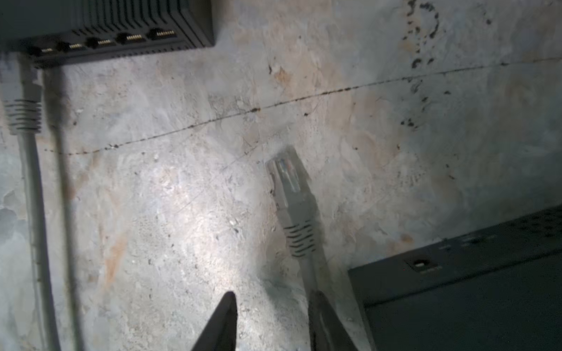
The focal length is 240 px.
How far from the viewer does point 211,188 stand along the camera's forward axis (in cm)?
11.8

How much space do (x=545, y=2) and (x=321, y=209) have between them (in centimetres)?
13.1

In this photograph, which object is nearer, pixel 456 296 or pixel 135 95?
pixel 456 296

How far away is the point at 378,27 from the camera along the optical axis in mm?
111

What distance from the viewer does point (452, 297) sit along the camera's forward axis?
90 mm

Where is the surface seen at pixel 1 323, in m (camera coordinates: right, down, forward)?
(-0.153, 0.075, 0.127)

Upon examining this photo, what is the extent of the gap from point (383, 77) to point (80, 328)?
19.5cm

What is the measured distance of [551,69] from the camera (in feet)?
0.36

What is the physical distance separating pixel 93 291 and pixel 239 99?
12.1 centimetres

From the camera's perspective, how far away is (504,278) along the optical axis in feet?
0.29

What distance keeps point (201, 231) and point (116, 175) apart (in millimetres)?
52

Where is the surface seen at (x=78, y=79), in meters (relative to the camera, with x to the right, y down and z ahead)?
(-0.105, -0.047, 0.118)

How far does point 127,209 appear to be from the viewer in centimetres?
12.0

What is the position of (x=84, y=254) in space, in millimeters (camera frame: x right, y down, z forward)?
(-104, 39, 123)

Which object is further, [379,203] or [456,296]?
[379,203]

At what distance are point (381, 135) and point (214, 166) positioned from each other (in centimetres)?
8.1

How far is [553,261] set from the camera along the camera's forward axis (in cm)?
8.8

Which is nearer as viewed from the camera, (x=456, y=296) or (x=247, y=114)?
(x=456, y=296)

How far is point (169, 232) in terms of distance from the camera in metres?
0.12

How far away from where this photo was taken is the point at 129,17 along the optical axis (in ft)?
0.29

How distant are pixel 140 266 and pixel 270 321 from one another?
0.236ft
